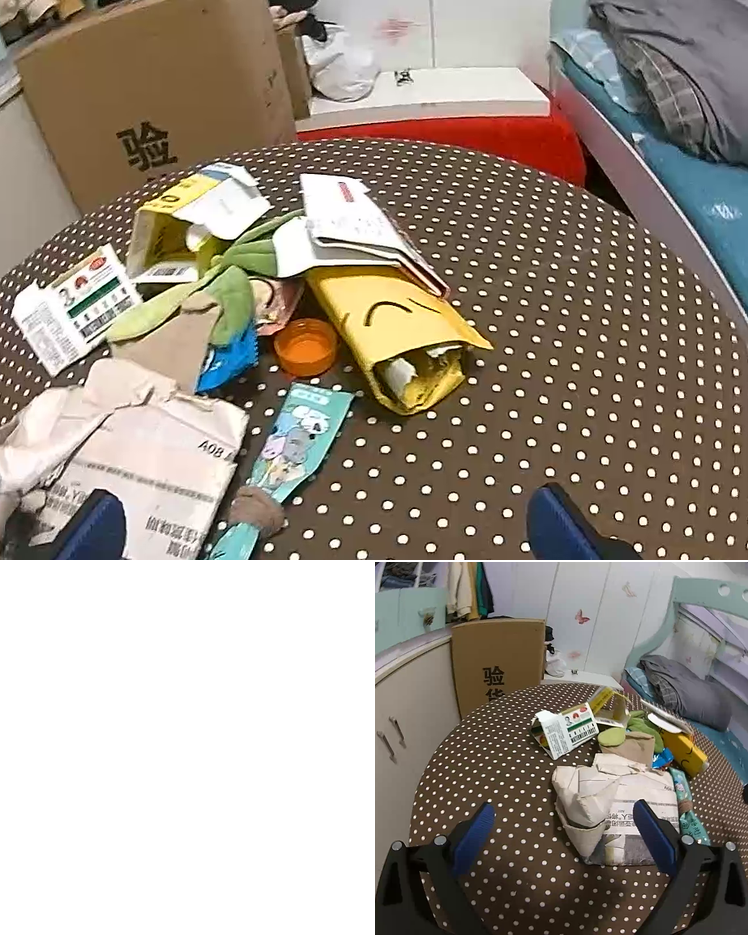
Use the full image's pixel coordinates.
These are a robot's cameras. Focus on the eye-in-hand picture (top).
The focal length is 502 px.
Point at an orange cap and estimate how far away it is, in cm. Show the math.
Location: (306, 347)
Endpoints: (293, 318), (322, 375)
Size in pixels = √((322 − 293)² + (375 − 318)²) = 64 px
Physical size ≈ 3.2 cm
Depth = focal length × physical size / size in pixels = 502 × 3.2 / 64 = 25.1 cm
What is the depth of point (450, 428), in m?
0.214
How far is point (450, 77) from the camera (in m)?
1.273
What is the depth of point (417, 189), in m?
0.341
